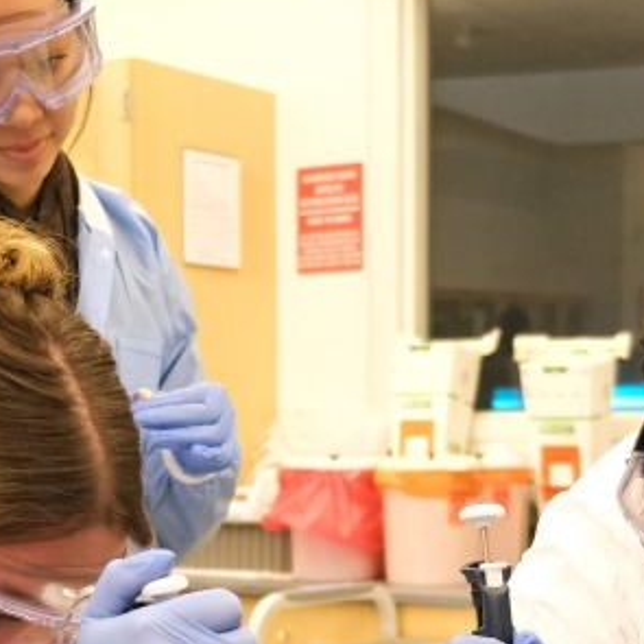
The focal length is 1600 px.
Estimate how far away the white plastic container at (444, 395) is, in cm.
370.9
